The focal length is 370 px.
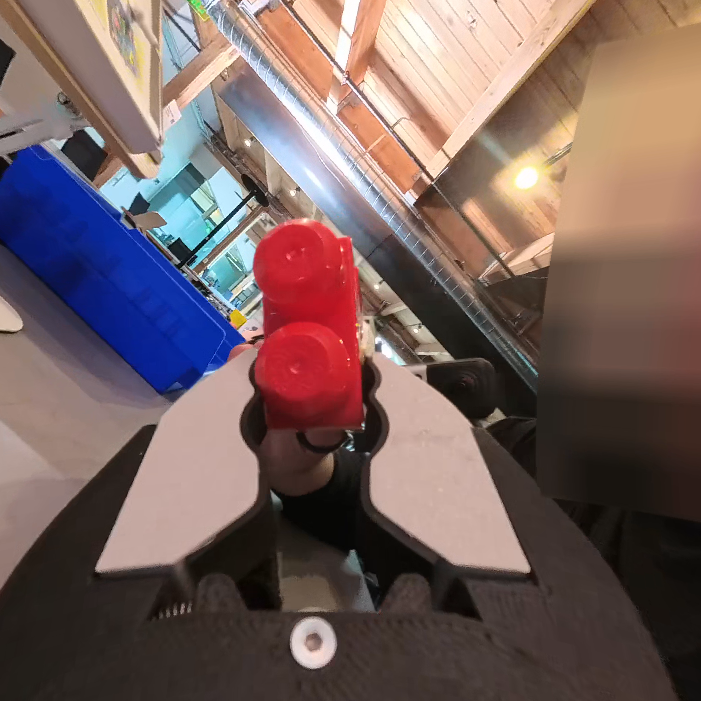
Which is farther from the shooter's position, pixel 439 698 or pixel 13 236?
pixel 13 236

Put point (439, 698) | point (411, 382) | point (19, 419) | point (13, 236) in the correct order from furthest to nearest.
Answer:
point (13, 236) → point (19, 419) → point (411, 382) → point (439, 698)

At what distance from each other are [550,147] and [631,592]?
11.901 feet

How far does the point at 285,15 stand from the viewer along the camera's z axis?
4138mm

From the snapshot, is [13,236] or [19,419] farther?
[13,236]

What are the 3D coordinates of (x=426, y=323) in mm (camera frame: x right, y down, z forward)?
(898, -293, 4778)

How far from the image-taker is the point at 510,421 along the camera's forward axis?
491 millimetres

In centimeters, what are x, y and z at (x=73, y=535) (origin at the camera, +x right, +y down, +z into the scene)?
(-5.0, 3.3, 5.9)

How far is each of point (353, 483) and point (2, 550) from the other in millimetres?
353

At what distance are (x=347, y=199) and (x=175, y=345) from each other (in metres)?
4.523

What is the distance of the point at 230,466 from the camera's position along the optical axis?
0.249 ft

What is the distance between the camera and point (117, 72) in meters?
0.210

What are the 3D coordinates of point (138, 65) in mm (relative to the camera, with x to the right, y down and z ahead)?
(-165, -216, 293)

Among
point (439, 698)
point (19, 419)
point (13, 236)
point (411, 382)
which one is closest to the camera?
point (439, 698)

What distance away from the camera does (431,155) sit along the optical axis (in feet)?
13.802

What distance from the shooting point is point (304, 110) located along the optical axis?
152.47 inches

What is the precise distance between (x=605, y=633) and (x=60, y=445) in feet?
0.836

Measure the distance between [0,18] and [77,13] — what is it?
7.298 meters

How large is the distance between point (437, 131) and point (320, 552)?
4.343 metres

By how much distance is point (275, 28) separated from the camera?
4161 millimetres

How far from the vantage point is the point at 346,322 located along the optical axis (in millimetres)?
118

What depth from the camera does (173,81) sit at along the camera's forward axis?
3.727 m
